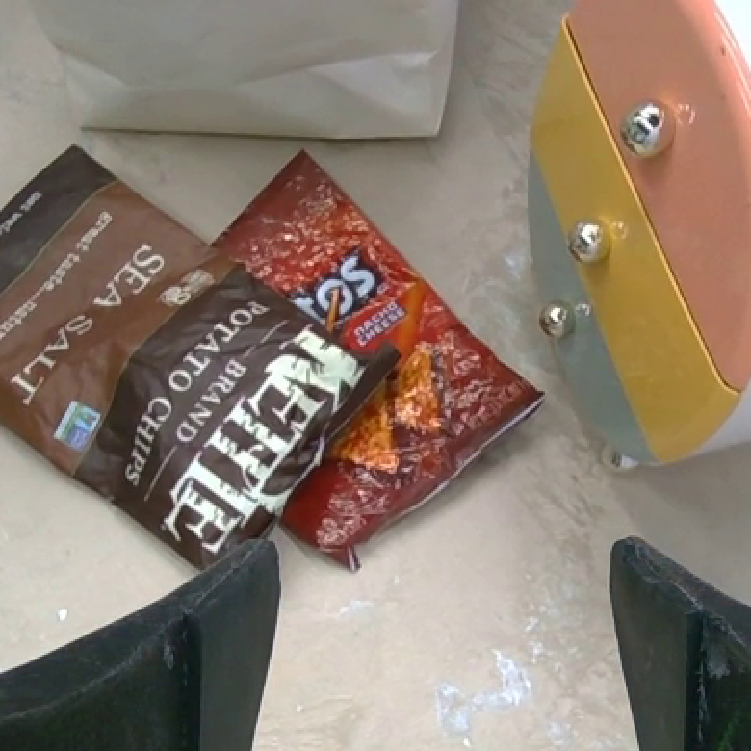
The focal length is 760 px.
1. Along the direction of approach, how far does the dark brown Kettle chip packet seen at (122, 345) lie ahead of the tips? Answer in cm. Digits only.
24.7
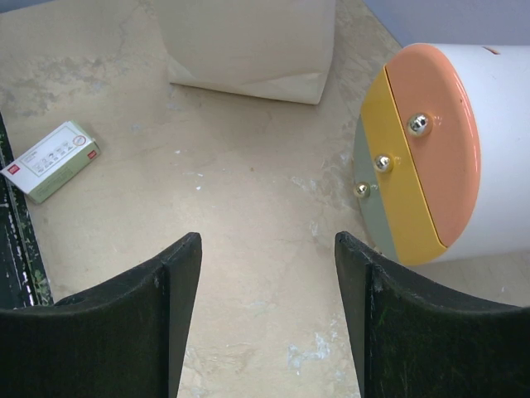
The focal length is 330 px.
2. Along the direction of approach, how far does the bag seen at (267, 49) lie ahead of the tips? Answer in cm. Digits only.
37.0
